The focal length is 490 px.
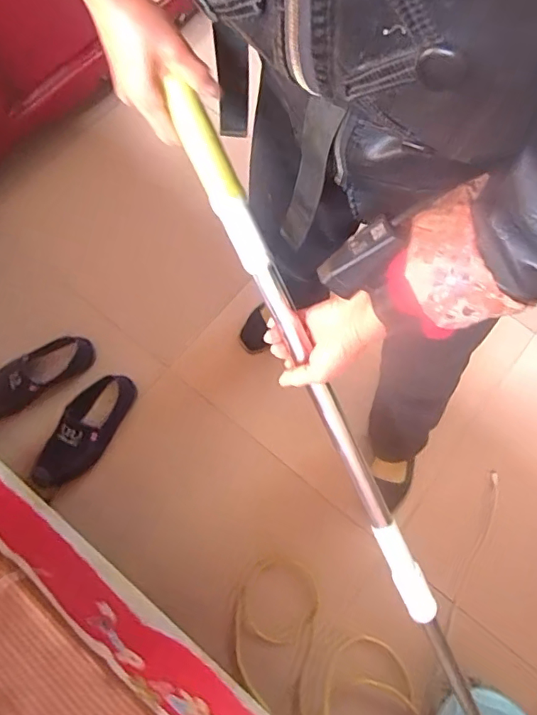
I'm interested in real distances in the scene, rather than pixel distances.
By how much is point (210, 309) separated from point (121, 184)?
0.326 meters

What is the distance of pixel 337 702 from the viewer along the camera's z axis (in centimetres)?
85.1

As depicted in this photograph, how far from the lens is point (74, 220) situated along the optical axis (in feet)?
3.437

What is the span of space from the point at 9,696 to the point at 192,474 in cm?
56.6

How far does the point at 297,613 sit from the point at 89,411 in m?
0.552

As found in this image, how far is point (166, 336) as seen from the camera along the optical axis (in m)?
1.056

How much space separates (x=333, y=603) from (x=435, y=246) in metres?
0.792

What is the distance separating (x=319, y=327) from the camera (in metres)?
0.452

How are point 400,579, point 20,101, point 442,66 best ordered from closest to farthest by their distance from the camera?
1. point 442,66
2. point 400,579
3. point 20,101

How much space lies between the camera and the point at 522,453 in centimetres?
121.5

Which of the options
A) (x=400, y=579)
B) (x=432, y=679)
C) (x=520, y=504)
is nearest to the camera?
(x=400, y=579)

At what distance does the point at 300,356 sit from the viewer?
49.0cm

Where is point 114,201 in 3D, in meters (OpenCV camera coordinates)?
(-0.327, -0.333, 1.059)

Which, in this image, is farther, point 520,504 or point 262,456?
point 520,504

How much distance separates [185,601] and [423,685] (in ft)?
1.473

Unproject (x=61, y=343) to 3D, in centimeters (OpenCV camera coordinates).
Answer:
(-41.6, -2.9, 100.7)

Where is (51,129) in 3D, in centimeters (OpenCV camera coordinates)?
(-45.1, -47.5, 103.8)

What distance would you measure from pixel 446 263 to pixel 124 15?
301mm

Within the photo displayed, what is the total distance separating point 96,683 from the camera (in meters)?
0.444

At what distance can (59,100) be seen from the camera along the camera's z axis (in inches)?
41.05

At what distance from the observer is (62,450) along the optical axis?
3.141ft

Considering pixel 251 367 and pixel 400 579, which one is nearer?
pixel 400 579
